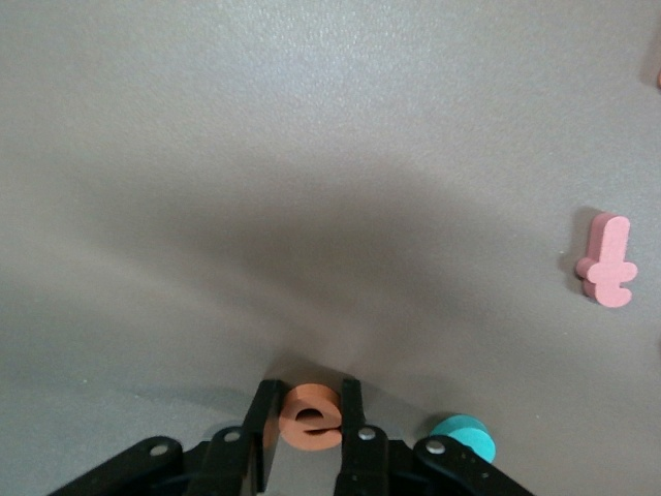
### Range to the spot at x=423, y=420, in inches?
6.3 in.

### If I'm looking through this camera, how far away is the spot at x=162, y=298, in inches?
5.6 in, roughly.

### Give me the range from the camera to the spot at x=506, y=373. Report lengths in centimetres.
The camera is 15.5 cm from the spot at x=506, y=373.

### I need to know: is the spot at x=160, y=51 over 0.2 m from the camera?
No

